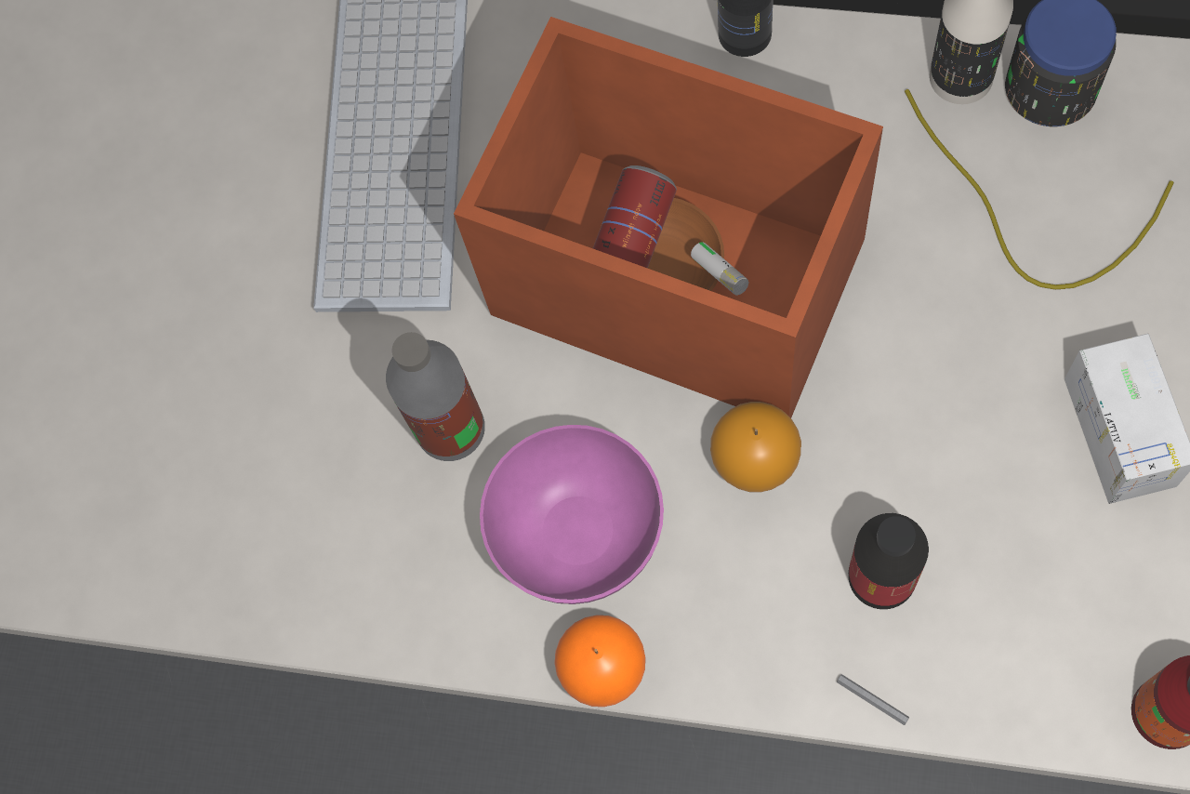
Q1. For this photo, is the point at (x=588, y=721) or the battery seen at (x=720, y=269) closer to the camera?
A1. the battery seen at (x=720, y=269)

Q2. Which is at less depth: the box seen at (x=1129, y=418) or the point at (x=603, y=723)?
A2. the box seen at (x=1129, y=418)

Q3. The bowl seen at (x=572, y=514) is how far from the camera? (in meters)
A3. 1.51 m

